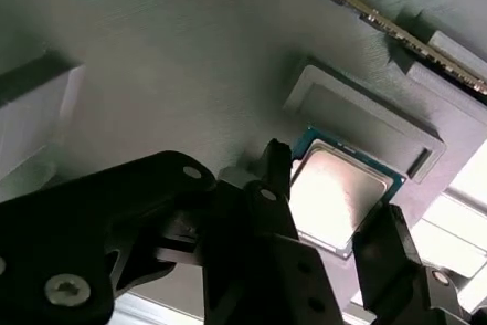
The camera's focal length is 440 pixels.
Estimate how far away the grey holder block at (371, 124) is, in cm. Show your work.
Physical size ≈ 5.7 cm
Edges: (296, 83), (436, 161)
Size in the image = √((436 - 296)² + (161 - 83)²) = 160 px
Distance = focal length × physical size / size in the image = 440 × 5.7 / 160 = 15.7 cm
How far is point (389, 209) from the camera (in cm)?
14.7
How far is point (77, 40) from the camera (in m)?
0.148
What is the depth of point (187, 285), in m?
0.208
